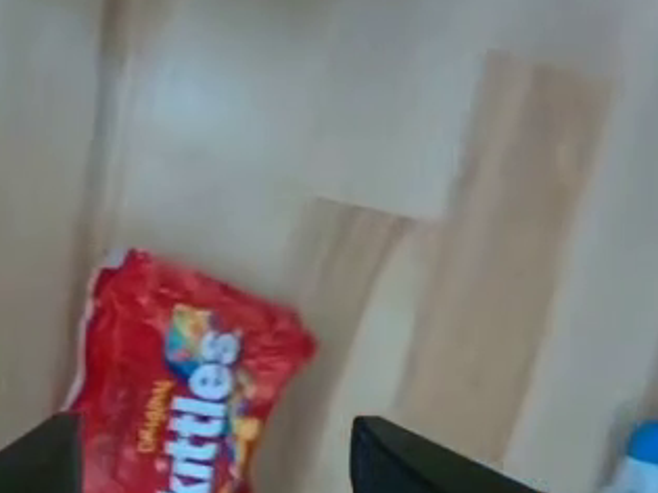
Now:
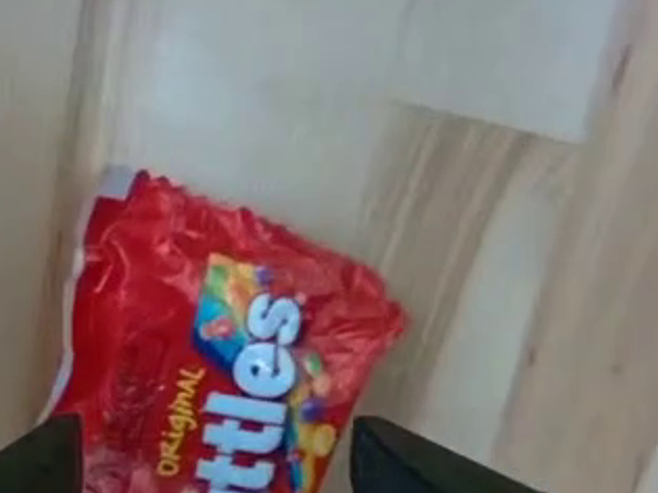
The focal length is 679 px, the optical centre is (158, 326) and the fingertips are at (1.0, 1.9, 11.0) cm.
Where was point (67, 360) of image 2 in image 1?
[81, 372]
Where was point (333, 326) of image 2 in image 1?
[260, 352]
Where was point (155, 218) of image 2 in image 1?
[139, 280]
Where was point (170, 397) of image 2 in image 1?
[147, 400]
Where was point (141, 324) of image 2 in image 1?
[128, 351]
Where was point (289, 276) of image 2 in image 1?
[230, 318]
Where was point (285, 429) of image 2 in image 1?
[224, 421]
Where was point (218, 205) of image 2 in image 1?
[181, 271]
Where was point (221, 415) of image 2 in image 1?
[181, 411]
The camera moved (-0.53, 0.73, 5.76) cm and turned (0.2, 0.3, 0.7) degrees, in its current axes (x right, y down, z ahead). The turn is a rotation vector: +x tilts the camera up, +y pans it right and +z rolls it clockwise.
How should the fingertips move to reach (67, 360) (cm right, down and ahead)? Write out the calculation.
In image 1: (81, 372)
Lens distortion: small, but the shift is too small to rely on once the turn is undone
Estimated depth ≈ 11.7 cm
Right of the camera = (x − centre x) × depth ÷ focal length = (67 − 158) × 11.7 ÷ 679 = -1.6 cm
Down from the camera = (y − centre y) × depth ÷ focal length = (360 − 326) × 11.7 ÷ 679 = 0.6 cm
Offset = (right, down, depth) − fingertips = (-1.6, 0.6, 11.7) − (1.0, 1.9, 11.0) = (-2.6, -1.3, 0.7) cm
Between the fingers? maybe
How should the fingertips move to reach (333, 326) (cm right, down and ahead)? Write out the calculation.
In image 1: (260, 352)
Lens distortion: small
Corrected for the turn = (260, 352) rotated by (-0.2, -0.3, -0.7) degrees = (257, 353)
Shift in x = 257 − 333 = -76 px
Pixels from centre = 257 − 158 = 99 px
Depth = (focal length × move right − pixels from centre × move ahead) ÷ shift = (679 × (-0.53) − 99 × 5.76) ÷ (-76) = (-359.87 − 570.24) ÷ (-76) = -930.11 ÷ (-76) = 12.2 cm
Right of the camera = (x − centre x) × depth ÷ focal length = (333 − 158) × 12.2 ÷ 679 = 3.1 cm
Down from the camera = (y − centre y) × depth ÷ focal length = (326 − 326) × 12.2 ÷ 679 = 0.0 cm
Offset = (right, down, depth) − fingertips = (3.1, 0.0, 12.2) − (1.0, 1.9, 11.0) = (2.1, -1.9, 1.2) cm
Between the fingers? no
